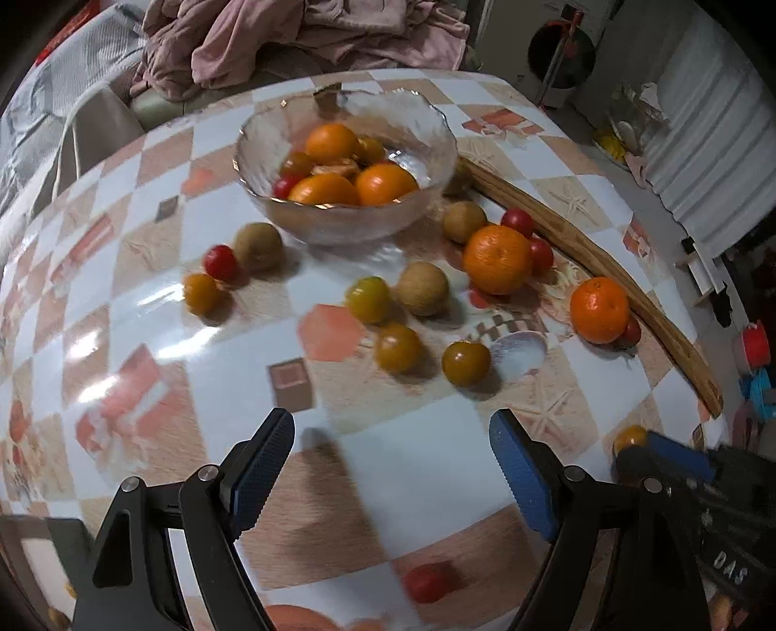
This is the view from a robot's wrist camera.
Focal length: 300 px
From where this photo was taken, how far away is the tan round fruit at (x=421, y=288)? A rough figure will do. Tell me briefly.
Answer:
Estimated at 14 cm.
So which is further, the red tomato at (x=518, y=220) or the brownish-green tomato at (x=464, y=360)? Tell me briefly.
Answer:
The red tomato.
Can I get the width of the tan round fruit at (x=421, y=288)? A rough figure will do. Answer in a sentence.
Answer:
My estimate is 3 cm.
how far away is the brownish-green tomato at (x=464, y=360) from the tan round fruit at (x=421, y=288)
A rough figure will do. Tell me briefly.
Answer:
Roughly 4 cm in a straight line.
